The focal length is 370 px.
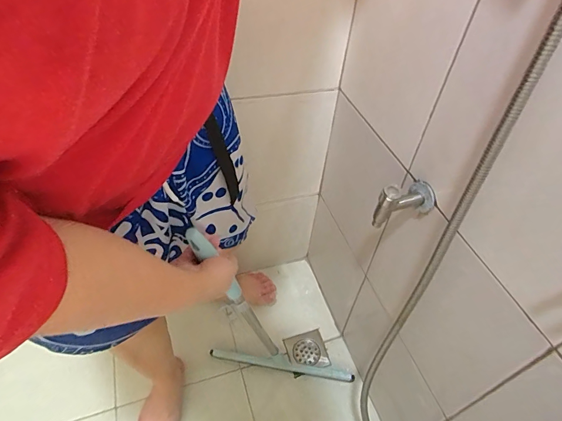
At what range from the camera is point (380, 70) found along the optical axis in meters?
0.602

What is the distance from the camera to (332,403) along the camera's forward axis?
35.10 inches

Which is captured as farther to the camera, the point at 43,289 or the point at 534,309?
the point at 534,309

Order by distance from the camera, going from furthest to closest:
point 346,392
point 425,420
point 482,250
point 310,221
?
point 310,221, point 346,392, point 425,420, point 482,250

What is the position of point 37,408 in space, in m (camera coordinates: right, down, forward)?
(-0.550, 0.451, 0.852)

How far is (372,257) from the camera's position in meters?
0.757

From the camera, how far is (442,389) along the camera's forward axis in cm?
60.0

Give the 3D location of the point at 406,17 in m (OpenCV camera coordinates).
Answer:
(0.178, -0.274, 0.515)

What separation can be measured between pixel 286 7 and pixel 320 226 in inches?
21.79

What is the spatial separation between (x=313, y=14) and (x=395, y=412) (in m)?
0.825

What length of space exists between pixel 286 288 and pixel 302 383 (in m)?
0.265

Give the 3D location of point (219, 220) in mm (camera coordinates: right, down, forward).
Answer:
(-88, 15, 533)

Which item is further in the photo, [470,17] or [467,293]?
[467,293]

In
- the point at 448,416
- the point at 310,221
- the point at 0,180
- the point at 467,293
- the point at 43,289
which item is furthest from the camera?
the point at 310,221

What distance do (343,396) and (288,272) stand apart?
0.369 m

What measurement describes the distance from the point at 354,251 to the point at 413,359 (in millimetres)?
252

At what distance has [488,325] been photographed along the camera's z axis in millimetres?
483

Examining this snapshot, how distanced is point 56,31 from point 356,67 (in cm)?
61.4

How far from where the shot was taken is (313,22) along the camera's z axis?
64.6 cm

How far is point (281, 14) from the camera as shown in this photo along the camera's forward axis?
25.33 inches

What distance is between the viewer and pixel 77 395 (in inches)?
34.33

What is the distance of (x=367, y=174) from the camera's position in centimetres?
70.4

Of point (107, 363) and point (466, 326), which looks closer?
point (466, 326)
